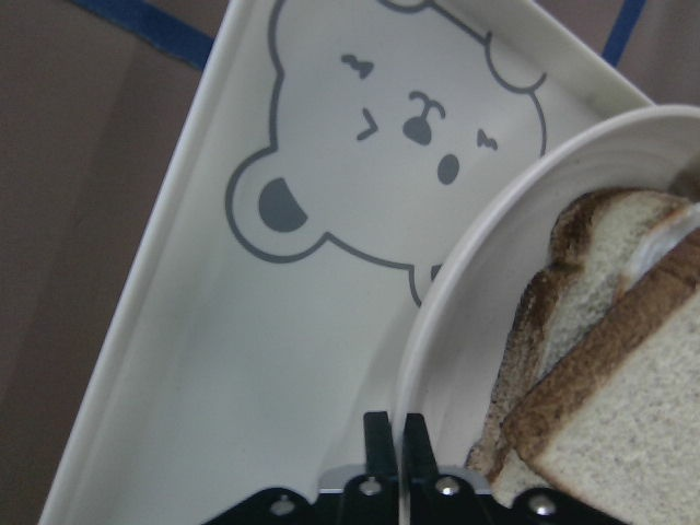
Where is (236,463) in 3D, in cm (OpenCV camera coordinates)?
(-4.0, 6.8, 17.2)

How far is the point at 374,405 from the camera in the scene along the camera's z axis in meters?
0.190

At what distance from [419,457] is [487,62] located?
0.447 ft

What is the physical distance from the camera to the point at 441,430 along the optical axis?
0.558 ft

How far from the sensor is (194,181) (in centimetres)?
14.7

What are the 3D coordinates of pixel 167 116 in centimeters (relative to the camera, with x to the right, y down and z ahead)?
(-5.3, -4.1, 14.3)

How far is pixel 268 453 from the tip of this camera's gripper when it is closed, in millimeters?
45

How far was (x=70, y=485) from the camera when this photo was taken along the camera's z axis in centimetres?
14.9

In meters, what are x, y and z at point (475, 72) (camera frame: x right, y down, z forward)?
(0.043, -0.067, 0.181)

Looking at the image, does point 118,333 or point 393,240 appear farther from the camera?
point 393,240

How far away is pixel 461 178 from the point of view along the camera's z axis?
18.8 cm

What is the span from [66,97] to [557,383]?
6.49 inches

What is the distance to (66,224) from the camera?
0.137 meters

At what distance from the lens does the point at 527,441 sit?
0.531 feet

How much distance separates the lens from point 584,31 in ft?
0.674

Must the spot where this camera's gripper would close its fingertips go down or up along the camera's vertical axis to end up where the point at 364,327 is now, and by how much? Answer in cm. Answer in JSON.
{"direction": "up", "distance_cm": 3.5}

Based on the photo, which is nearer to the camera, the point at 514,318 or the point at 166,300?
the point at 166,300

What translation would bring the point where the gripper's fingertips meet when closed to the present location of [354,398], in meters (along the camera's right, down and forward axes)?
(-0.012, -0.008, 0.026)

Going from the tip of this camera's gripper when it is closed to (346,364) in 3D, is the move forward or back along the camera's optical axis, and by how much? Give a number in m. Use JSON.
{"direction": "forward", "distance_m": 0.021}

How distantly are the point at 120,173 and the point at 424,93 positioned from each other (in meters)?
0.100

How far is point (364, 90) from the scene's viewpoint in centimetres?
16.4

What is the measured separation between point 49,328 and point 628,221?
17.8 cm

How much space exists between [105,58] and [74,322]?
72mm

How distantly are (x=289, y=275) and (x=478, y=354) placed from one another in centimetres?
6.9
